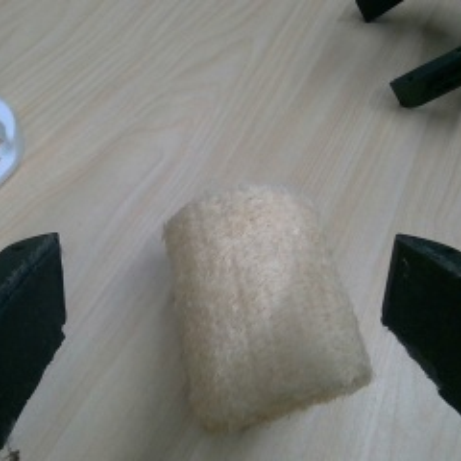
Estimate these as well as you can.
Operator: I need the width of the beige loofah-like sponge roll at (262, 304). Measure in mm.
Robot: 55
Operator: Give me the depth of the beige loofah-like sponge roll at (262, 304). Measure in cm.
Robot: 12.7
